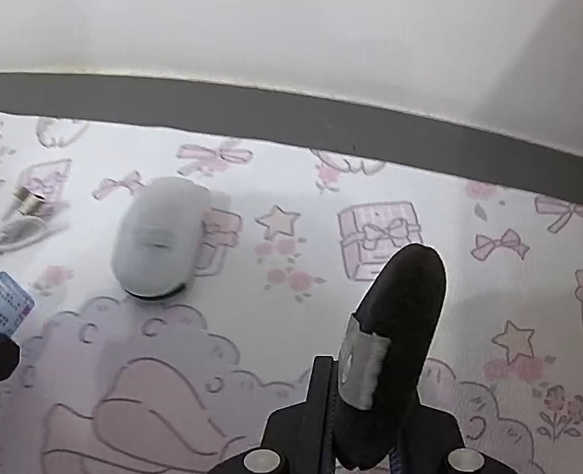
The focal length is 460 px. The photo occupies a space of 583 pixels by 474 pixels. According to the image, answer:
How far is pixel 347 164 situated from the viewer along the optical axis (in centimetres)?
23.1

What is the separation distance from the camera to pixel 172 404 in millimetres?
164

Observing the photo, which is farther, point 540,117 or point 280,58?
point 280,58

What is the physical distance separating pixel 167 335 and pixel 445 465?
0.441 feet

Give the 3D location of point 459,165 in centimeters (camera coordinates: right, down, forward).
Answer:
(8.6, -3.8, 22.7)

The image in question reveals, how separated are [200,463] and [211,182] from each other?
13.3cm

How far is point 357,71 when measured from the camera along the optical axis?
246mm

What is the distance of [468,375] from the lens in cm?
16.2

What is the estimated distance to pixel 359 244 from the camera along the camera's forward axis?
202 mm

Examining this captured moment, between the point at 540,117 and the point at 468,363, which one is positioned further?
the point at 540,117

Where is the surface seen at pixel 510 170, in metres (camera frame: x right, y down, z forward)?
(0.115, -0.036, 0.224)

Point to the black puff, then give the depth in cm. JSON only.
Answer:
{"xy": [392, 358], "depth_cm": 7.6}

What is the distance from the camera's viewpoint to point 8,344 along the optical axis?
14.3cm

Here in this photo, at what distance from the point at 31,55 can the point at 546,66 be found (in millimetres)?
360

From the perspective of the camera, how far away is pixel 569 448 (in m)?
0.139

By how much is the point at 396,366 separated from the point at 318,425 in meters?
0.023

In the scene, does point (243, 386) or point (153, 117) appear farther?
point (153, 117)

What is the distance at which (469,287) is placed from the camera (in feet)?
0.607
